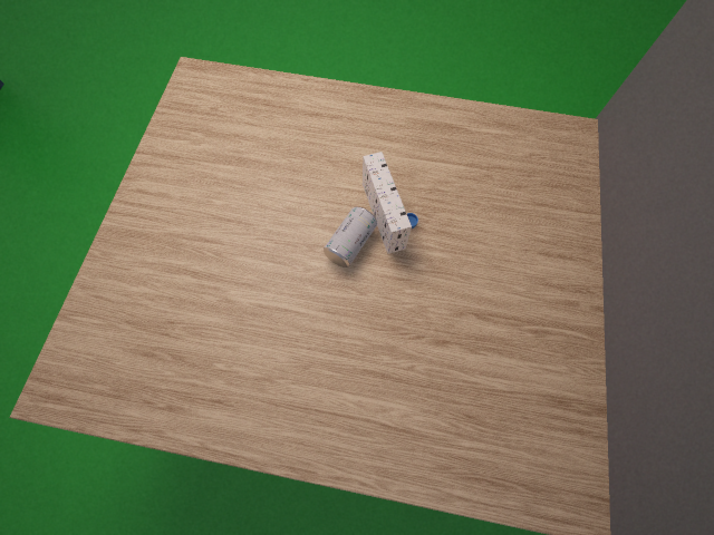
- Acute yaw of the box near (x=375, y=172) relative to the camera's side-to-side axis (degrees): 73
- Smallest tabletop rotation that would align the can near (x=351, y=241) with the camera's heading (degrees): 31
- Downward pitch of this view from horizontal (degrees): 68
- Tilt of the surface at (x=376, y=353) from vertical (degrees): 90
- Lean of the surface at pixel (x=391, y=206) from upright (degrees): 90
